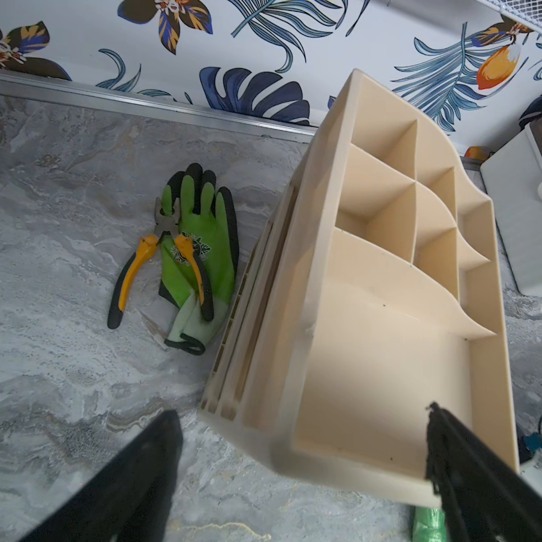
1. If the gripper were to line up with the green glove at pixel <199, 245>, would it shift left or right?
left
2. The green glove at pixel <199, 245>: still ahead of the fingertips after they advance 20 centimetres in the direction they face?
yep
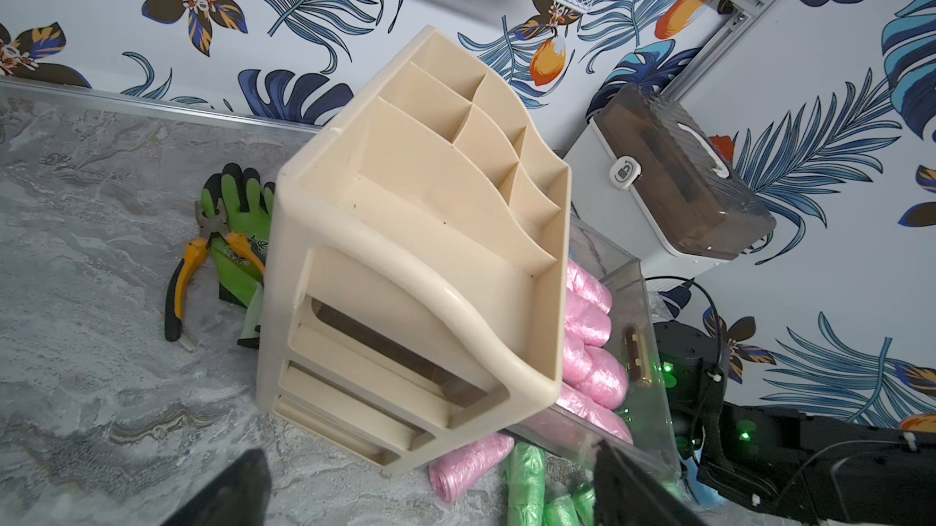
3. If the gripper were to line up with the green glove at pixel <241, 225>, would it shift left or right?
left
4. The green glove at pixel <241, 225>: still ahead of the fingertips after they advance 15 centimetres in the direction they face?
yep
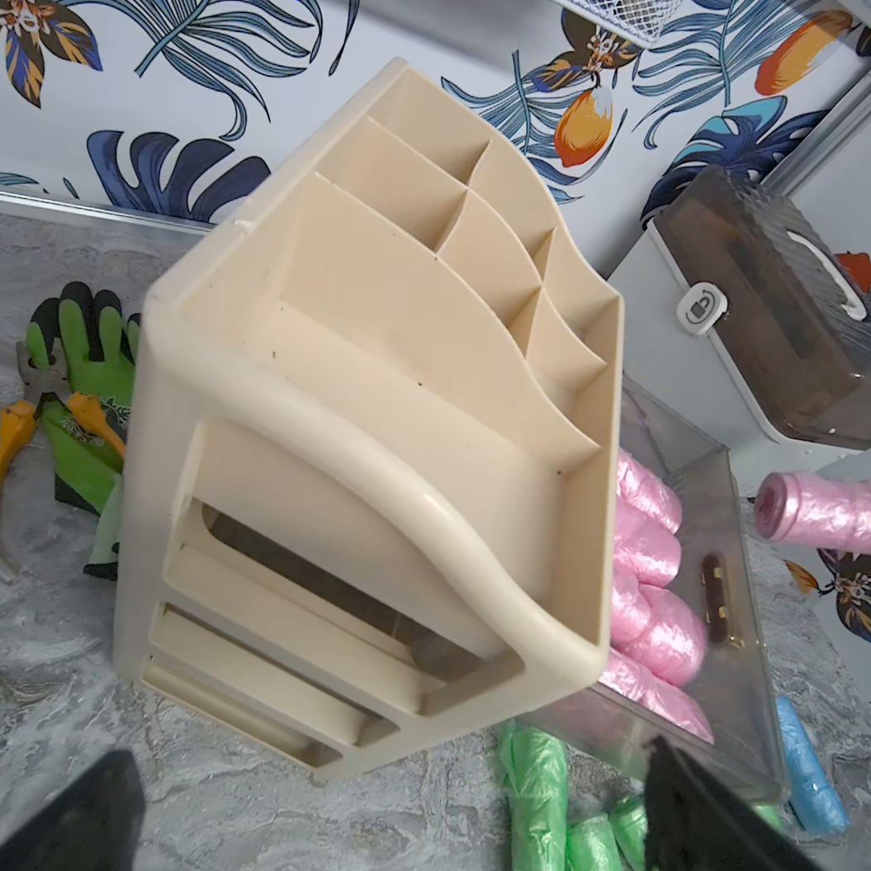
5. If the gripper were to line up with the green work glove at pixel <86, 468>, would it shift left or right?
left
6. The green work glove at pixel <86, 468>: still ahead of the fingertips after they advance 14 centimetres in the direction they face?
yep
